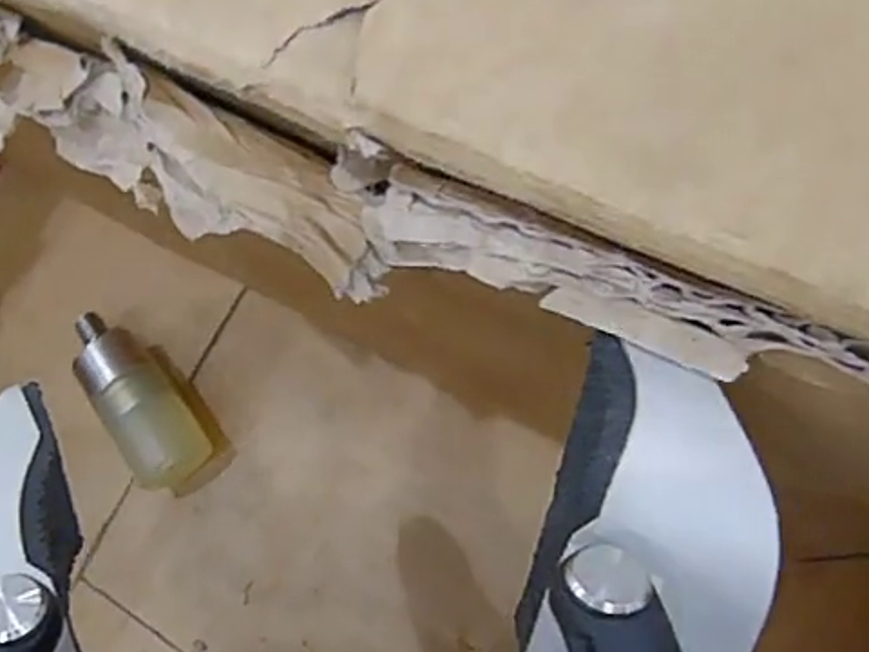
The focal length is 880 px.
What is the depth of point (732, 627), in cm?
8.6
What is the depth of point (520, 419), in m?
0.246
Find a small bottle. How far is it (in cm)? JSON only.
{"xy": [147, 421], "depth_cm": 26.0}
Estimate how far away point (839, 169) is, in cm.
9.4
